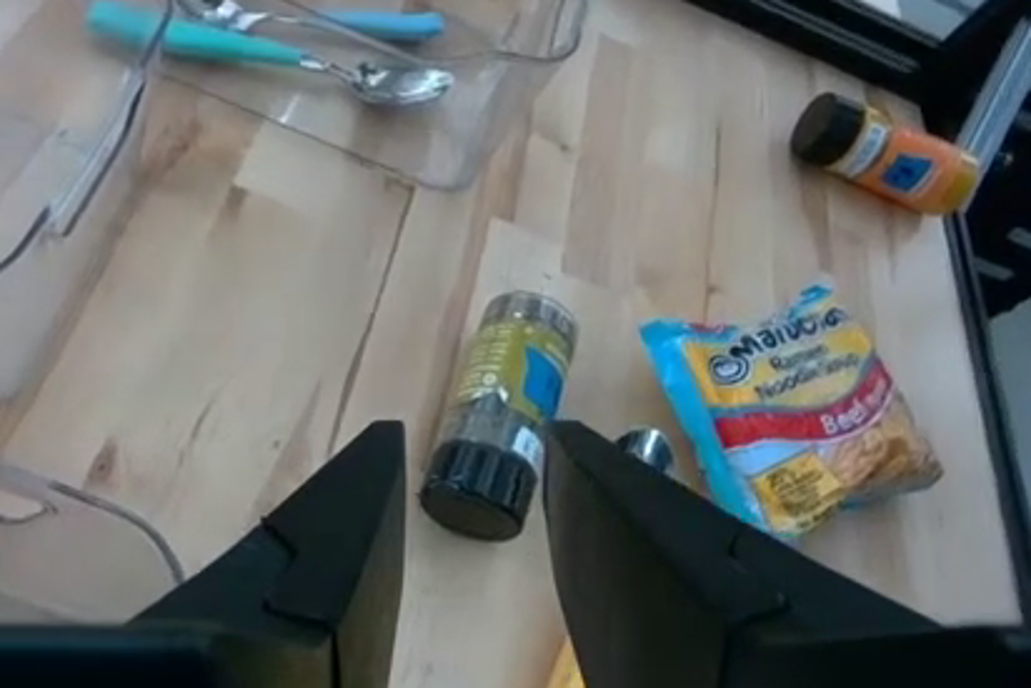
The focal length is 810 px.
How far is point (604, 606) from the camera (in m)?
0.083
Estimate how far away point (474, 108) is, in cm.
42.0
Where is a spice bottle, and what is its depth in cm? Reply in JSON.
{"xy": [892, 161], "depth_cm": 53.0}
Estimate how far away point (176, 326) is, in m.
0.354
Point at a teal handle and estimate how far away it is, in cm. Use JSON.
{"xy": [118, 23], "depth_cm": 42.9}
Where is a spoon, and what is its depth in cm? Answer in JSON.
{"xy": [386, 86], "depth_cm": 43.3}
